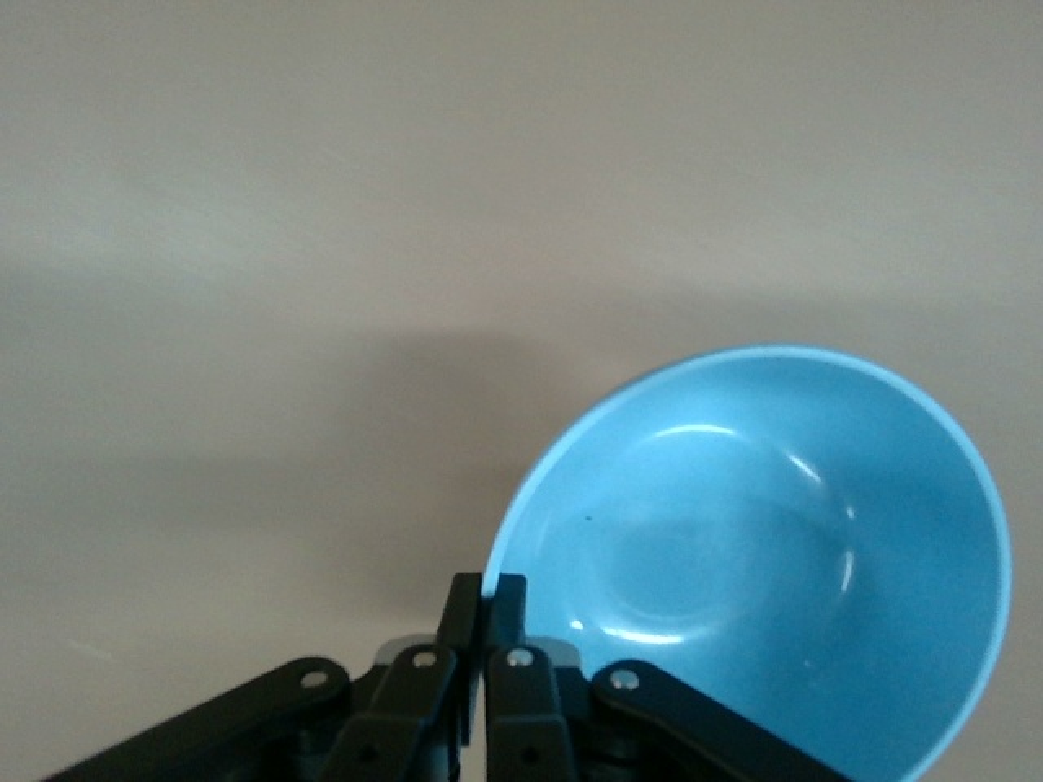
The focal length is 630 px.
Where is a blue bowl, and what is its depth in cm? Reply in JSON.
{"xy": [770, 522], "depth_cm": 19.0}
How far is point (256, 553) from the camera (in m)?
0.293
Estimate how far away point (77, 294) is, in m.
0.266
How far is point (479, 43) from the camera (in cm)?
26.3
